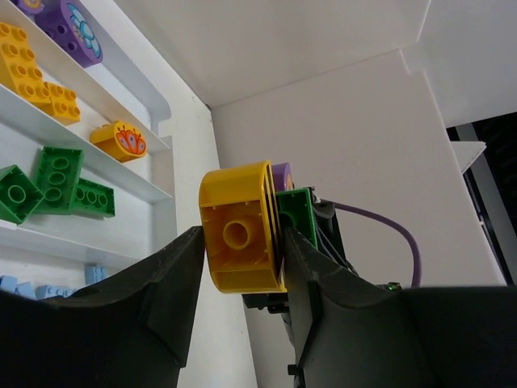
<question>Should the purple brick at column 63, row 22 go left or right if it is to be horizontally centred in this photo?
[A] left
[B] right</question>
<answer>[B] right</answer>
<question>Which horizontal side of the robot's hand does the green brick at column 94, row 197 occupy in the photo?
[A] left
[B] right</question>
<answer>[A] left</answer>
<question>Which lateral direction should the end effector move to get clear of the yellow brick at column 20, row 74?
[A] right
[B] left</question>
<answer>[A] right</answer>
<question>If the robot picked up the green brick at column 94, row 197, which way would it have to carry it in the image to reach the purple brick at column 63, row 22, down or up?
[A] down
[B] up</question>
<answer>[B] up</answer>
<question>Would the gripper fingertips undershoot the yellow brick at column 20, row 74 given a forward move of 30 centimetres?
[A] No
[B] Yes</question>
<answer>[A] No</answer>
